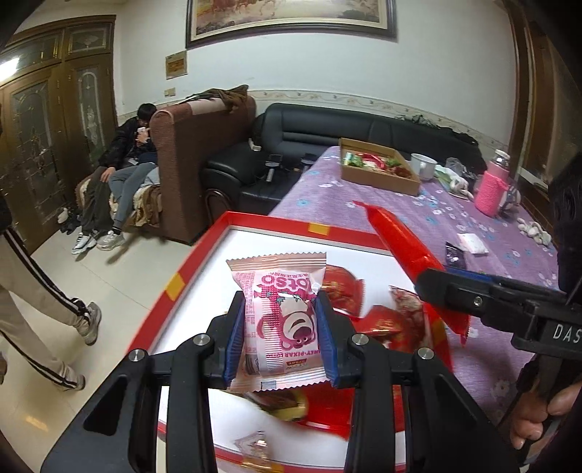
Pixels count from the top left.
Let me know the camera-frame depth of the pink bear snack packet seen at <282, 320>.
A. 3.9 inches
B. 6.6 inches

A

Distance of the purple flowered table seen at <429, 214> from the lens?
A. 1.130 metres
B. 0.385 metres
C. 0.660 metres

B

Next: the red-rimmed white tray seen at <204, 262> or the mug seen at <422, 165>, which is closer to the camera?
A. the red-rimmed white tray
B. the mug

A

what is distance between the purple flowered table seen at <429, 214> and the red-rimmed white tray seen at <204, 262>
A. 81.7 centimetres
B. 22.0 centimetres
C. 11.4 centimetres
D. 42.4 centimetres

D

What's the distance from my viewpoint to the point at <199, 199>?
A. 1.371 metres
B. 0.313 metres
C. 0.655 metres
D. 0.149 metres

A

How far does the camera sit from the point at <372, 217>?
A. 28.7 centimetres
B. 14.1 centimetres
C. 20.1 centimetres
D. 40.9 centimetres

B

